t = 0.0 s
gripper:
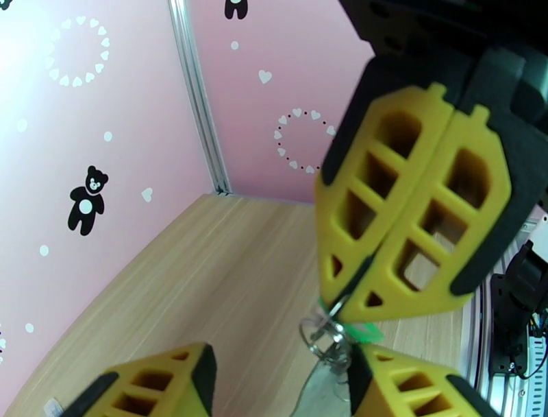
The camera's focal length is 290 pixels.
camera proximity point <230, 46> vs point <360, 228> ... point <360, 228>
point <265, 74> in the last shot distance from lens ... 0.638 m
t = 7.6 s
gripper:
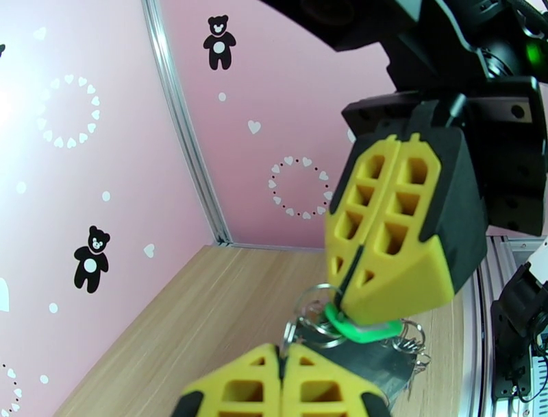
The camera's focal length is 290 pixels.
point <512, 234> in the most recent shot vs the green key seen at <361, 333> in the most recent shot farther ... point <512, 234> in the most recent shot
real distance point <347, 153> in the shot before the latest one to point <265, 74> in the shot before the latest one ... 0.655 m
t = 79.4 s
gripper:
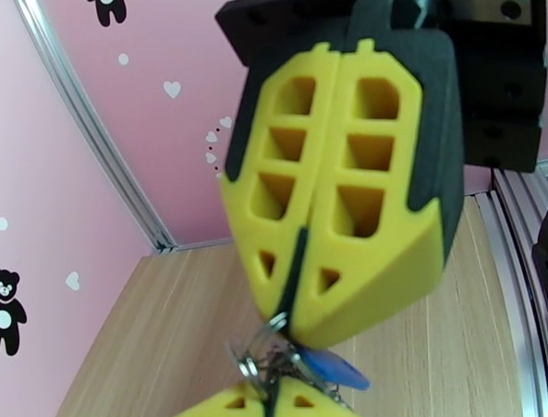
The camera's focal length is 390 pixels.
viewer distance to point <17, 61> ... 0.601 m
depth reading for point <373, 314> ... 0.078 m
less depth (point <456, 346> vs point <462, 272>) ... point <456, 346>
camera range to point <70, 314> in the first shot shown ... 0.465 m
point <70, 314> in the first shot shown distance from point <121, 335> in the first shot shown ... 0.171 m
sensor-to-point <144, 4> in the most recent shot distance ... 0.590 m
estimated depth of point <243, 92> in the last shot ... 0.098 m
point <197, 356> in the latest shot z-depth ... 0.540 m
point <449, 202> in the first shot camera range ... 0.054 m
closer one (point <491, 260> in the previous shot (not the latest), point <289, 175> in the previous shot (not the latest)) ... point <491, 260> in the previous shot (not the latest)
